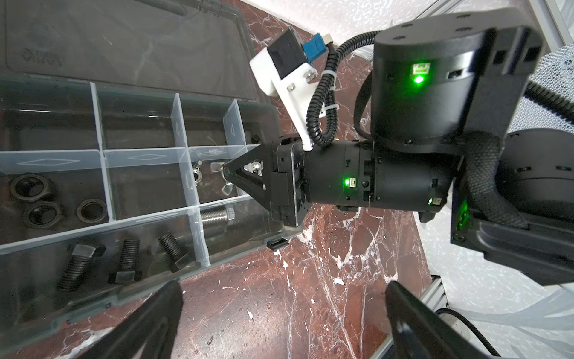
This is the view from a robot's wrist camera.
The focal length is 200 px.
Q1. What depth does the camera see the silver bolt seen at column 217, row 214 at (centimeters)?
A1. It's 26.7 cm away.

Q2. need to line the fingers up with the silver bolt seen at column 217, row 214, which way, left or right?
A2. Confirmed: left.

